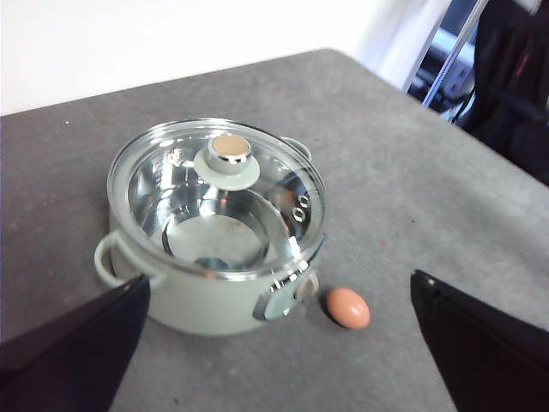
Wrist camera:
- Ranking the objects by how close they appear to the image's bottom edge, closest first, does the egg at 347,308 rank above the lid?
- Yes
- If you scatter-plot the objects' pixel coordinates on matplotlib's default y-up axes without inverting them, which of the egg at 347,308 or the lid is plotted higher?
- The egg
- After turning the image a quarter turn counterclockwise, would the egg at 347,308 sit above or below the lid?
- Above
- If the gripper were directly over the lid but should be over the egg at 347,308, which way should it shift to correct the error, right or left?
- Right
